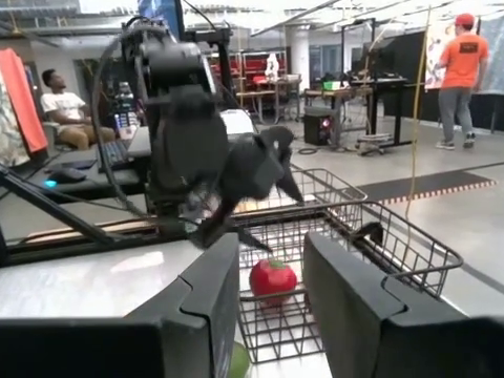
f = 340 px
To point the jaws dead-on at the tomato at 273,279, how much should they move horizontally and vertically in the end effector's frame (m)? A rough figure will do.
The gripper should go 0.04 m right and 0.24 m down.

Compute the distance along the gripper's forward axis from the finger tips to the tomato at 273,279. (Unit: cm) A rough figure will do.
Close to 33 cm.

